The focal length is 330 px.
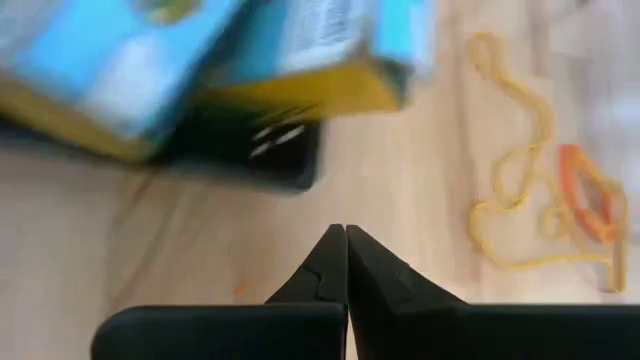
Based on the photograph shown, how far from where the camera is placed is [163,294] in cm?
12.7

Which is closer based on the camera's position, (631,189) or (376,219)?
(376,219)

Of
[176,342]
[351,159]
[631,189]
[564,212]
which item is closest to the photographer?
[176,342]

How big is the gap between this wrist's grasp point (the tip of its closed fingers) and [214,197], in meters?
0.063

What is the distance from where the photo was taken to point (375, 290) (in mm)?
70

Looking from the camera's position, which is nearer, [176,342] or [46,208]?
[176,342]

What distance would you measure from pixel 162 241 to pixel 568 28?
1.061 ft

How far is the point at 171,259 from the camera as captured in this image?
0.425 ft

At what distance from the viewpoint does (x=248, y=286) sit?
13.9 centimetres

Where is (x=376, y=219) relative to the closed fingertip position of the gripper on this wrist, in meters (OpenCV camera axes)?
(0.019, 0.000, 0.057)

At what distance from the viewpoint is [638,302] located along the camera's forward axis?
23.6cm

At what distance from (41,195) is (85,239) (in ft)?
0.071

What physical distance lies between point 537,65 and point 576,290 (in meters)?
0.159

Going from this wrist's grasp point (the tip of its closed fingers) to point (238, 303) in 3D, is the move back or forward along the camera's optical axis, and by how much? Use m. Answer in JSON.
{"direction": "forward", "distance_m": 0.027}

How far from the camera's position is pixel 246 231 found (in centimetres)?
14.2

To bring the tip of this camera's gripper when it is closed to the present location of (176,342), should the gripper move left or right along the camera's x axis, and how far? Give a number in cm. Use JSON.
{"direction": "left", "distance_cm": 2.7}

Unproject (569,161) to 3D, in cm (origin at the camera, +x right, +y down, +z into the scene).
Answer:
(18.1, -1.6, 23.1)

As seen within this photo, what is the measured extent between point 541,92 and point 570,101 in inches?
1.26

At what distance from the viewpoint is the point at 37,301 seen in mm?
112

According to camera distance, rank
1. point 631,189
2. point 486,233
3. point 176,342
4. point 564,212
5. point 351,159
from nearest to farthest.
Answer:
point 176,342
point 351,159
point 486,233
point 564,212
point 631,189

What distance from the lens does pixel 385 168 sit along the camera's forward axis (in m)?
0.173

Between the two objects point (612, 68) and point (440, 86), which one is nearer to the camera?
point (440, 86)

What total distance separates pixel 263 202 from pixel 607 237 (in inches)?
10.00

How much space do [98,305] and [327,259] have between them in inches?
3.77

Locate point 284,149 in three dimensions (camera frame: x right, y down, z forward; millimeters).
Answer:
(-16, -16, 153)

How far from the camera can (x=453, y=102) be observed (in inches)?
7.76

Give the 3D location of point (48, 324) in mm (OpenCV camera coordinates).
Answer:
(-94, 49, 113)
